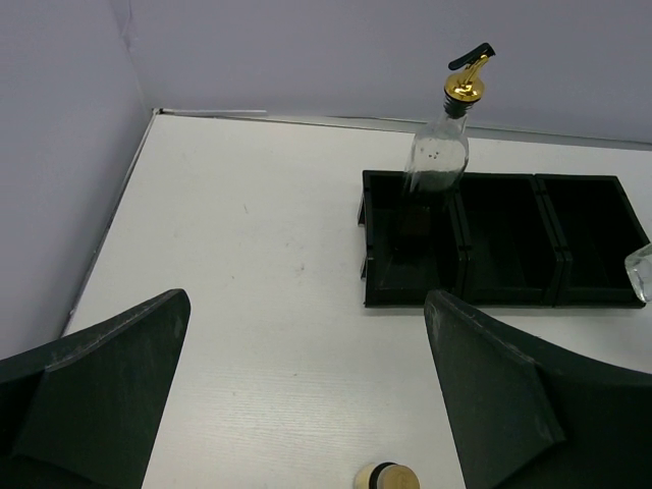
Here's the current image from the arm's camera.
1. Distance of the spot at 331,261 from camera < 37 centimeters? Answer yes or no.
no
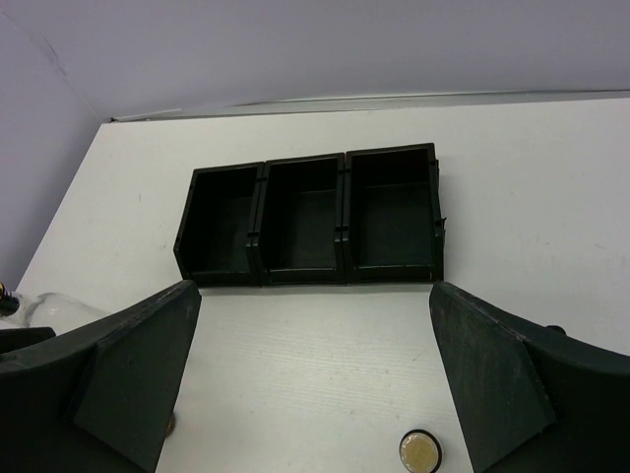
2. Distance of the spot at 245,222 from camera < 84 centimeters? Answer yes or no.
yes
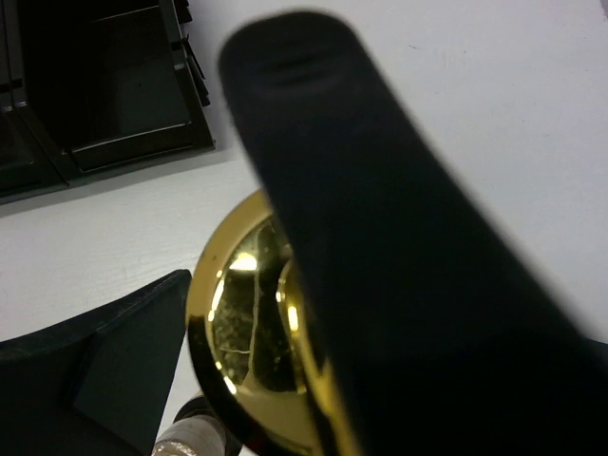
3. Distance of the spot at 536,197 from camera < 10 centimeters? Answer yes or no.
no
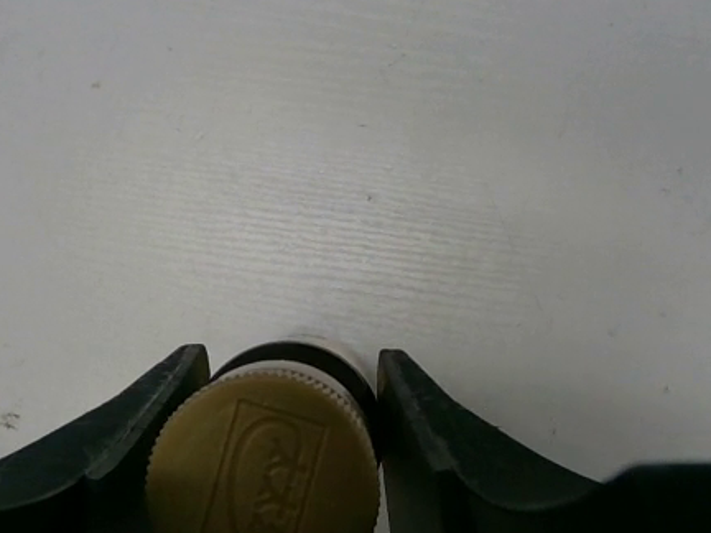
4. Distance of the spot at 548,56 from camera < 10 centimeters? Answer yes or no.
no
